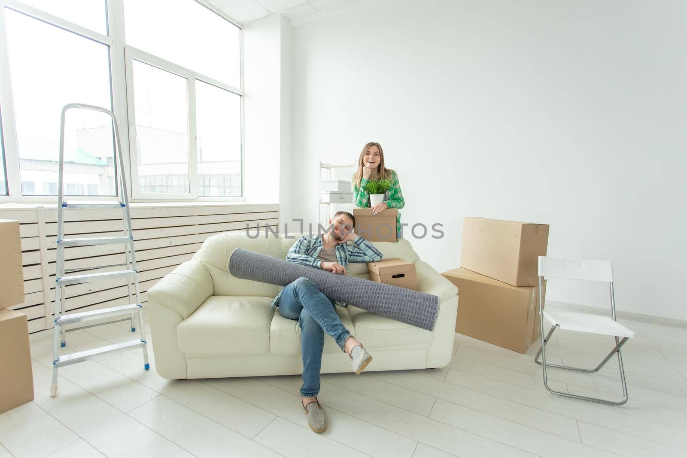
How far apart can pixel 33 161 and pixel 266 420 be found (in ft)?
8.90

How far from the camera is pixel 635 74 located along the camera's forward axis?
8.61 feet

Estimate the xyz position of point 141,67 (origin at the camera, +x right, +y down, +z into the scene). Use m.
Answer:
(-2.07, -1.66, 3.26)

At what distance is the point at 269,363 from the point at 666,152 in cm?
341

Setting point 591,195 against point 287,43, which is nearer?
point 591,195

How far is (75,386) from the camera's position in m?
1.74

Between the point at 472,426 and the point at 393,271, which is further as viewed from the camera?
the point at 393,271

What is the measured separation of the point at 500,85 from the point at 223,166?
3.41 meters

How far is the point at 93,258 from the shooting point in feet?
8.20

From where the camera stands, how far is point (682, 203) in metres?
2.56

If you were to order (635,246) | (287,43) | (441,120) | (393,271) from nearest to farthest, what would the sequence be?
1. (393,271)
2. (635,246)
3. (441,120)
4. (287,43)

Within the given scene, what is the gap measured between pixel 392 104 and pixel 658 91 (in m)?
2.27

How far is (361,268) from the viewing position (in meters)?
2.21

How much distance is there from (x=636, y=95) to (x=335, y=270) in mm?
2896

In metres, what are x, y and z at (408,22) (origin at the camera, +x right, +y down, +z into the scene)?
(0.71, -2.26, 3.48)

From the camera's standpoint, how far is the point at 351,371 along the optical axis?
1.88 metres

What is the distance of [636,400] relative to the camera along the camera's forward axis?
1.74 metres

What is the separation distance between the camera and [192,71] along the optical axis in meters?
3.77

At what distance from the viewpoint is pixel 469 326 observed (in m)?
2.47

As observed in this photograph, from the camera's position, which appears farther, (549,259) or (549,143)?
(549,143)

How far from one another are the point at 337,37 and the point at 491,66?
1869 millimetres

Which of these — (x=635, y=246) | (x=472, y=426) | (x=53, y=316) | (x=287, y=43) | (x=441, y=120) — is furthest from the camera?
(x=287, y=43)

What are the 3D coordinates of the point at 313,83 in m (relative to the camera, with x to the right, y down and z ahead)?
(-0.39, -1.90, 4.16)
